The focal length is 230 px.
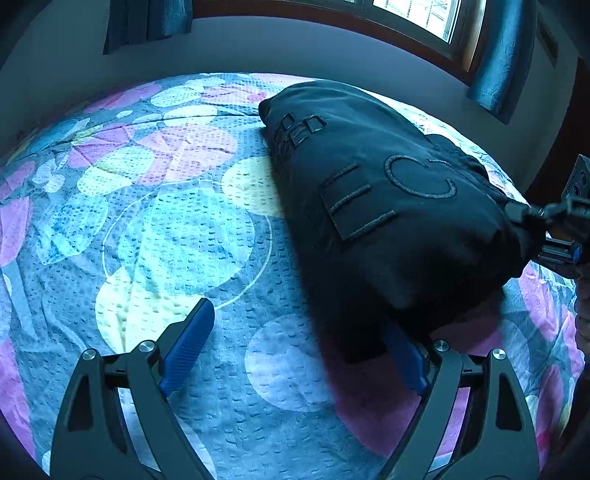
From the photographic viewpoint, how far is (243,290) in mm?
142

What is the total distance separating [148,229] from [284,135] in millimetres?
135

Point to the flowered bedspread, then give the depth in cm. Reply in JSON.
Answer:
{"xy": [166, 229], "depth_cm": 16.4}

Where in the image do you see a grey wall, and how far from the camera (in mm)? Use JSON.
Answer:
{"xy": [295, 47], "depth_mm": 541}

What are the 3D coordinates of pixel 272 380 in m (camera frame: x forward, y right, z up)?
(0.106, -0.012, -0.077)

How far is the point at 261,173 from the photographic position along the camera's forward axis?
0.23 metres

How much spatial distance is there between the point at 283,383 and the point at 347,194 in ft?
0.34

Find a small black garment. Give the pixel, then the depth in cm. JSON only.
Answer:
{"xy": [387, 206], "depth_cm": 8.8}

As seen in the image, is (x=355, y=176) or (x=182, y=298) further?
(x=182, y=298)

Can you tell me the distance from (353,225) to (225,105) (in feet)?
1.13

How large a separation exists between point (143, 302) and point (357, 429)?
15.1 centimetres

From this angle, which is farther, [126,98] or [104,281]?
[126,98]

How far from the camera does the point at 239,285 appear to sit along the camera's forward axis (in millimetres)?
144

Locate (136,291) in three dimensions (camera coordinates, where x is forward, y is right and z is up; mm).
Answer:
(122, -105, -35)

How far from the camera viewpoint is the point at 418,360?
0.07 metres

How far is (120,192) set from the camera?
178 millimetres

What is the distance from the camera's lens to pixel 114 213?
0.16m

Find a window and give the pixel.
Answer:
(423, 15)

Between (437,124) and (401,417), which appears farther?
(437,124)

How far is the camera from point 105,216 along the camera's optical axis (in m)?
0.15

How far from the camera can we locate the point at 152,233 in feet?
0.51
